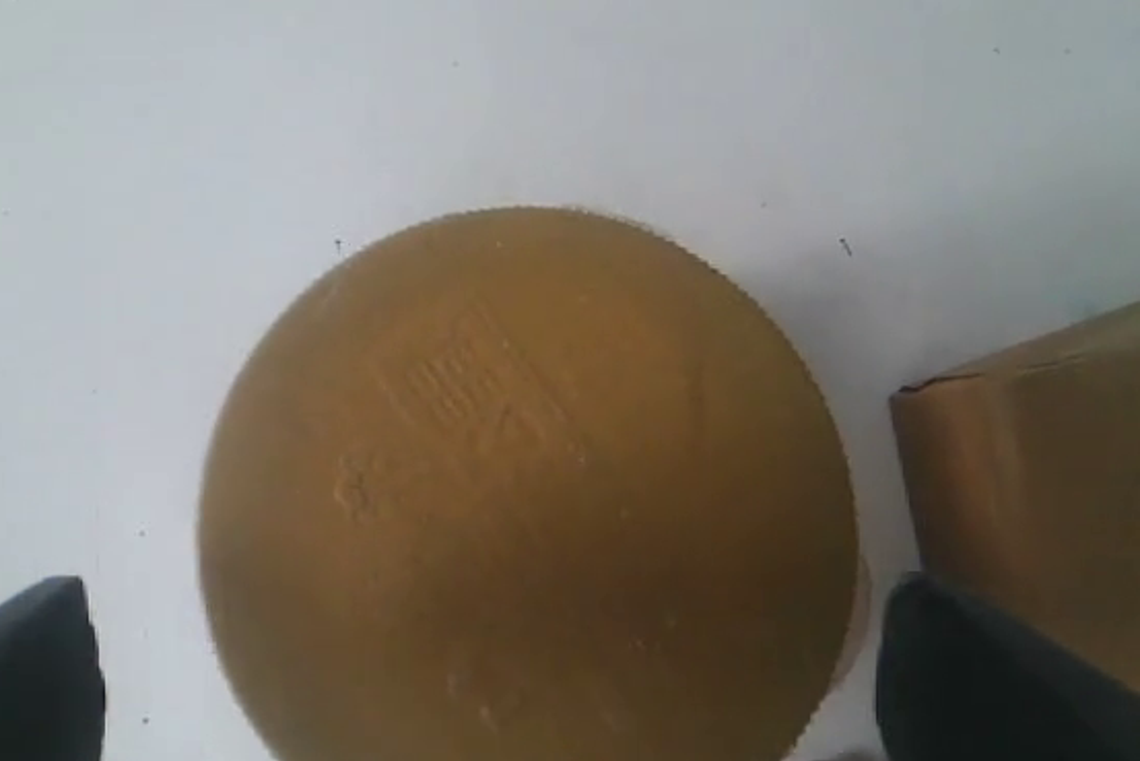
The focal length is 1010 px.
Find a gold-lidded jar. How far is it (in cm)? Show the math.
Position in the image: (522, 535)
Edge pixels: (270, 749), (782, 333)
Span in pixels = √((782 − 270)² + (749 − 333)²) = 660 px
Actual span ≈ 9.1 cm
Depth = focal length × actual span / span in pixels = 1010 × 9.1 / 660 = 13.9 cm
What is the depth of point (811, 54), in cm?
31.5
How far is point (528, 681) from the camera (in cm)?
13.8
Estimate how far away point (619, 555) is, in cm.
13.9
